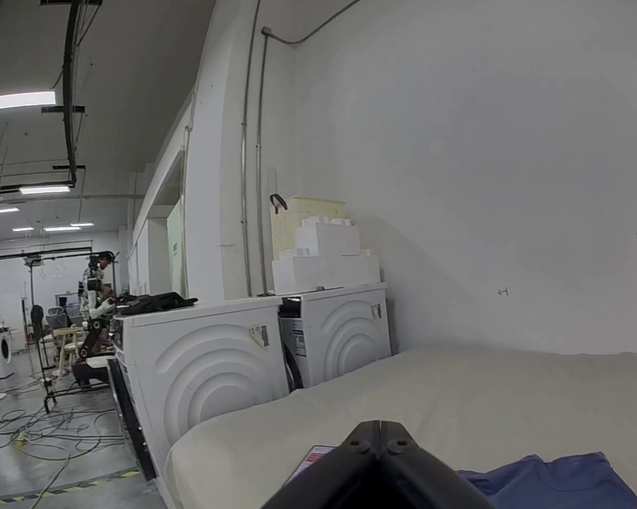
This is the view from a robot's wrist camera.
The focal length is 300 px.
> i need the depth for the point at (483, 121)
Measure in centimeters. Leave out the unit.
122.6
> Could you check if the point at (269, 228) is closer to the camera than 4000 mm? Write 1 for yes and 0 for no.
1
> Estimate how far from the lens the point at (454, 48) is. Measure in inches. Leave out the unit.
51.9
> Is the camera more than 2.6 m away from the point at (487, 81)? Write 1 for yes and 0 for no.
0
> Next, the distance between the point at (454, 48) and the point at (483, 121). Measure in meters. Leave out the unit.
0.528
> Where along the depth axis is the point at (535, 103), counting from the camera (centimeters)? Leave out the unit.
101.8
